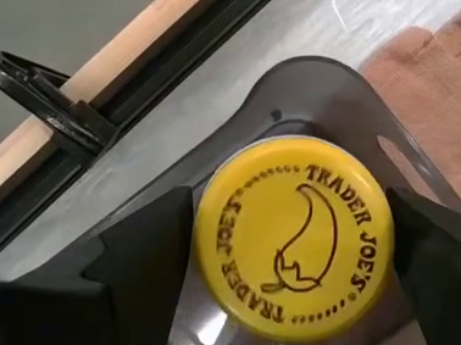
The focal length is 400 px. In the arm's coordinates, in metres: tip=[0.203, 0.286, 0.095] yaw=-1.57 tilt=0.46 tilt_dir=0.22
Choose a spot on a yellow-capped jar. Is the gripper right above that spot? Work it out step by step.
Yellow-capped jar: at (290, 234)
Where the gripper would land: (292, 206)
Offset right in the picture ≈ 0.000 m
Offset up in the picture ≈ -0.005 m
Picture right, in the arm's axes = (cos(yaw), sin(yaw)) = (cos(-1.57), sin(-1.57)) = (0.001, -1.000)
Picture up, in the arm's axes = (-sin(yaw), cos(yaw)) = (1.000, 0.001)
Move = offset right × picture right + offset up × picture up = 0.000 × (0.001, -1.000) + (-0.005) × (1.000, 0.001) = (-0.005, 0.000) m
Goal = tip + move = (0.203, 0.286) + (-0.005, 0.000) = (0.198, 0.286) m
Distance to move = √((-0.005)² + 0.000²) = 0.005 m
Lined up (within 0.02 m)? 0.005 < 0.02, so yes
